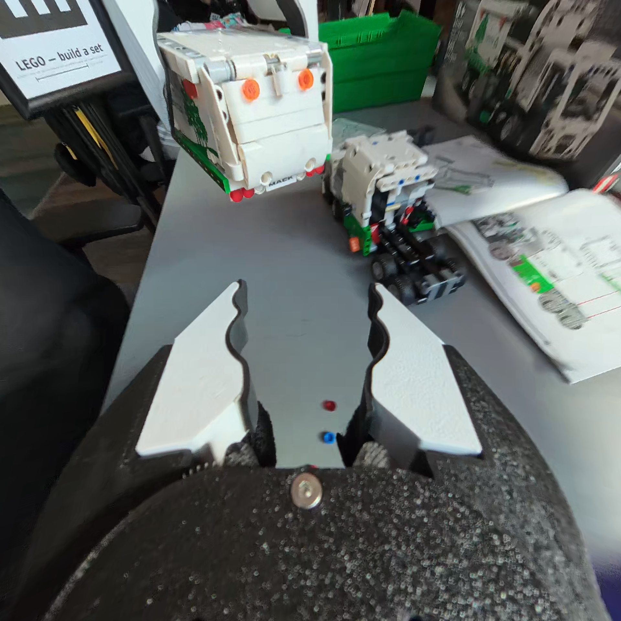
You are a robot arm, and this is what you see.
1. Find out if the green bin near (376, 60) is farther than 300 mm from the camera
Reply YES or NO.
YES
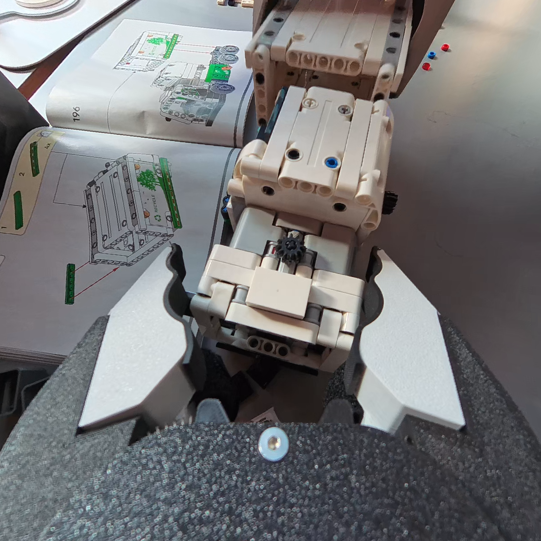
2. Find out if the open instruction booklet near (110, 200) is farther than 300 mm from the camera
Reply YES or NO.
NO
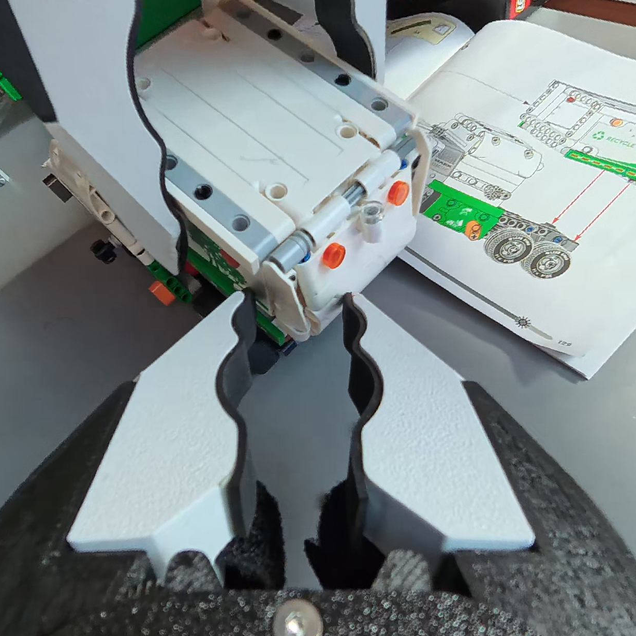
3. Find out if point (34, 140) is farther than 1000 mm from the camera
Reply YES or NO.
NO
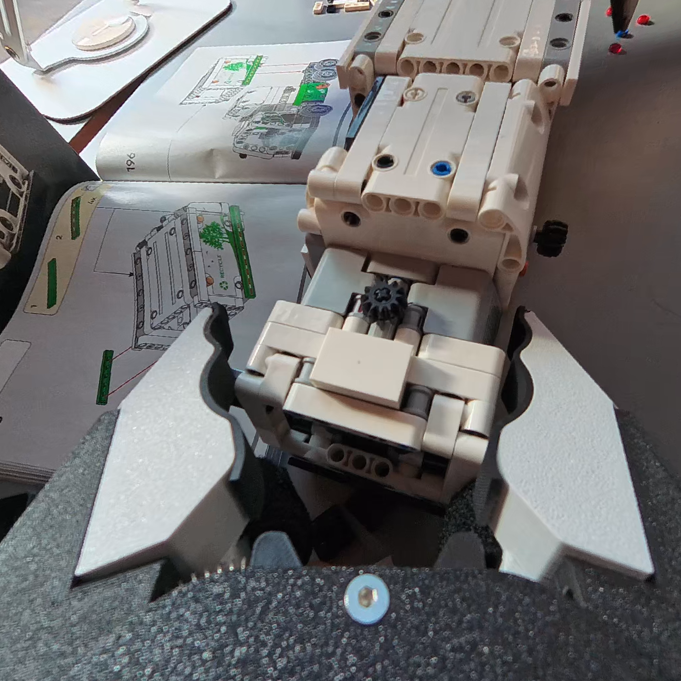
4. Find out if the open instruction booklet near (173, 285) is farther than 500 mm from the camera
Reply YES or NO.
NO
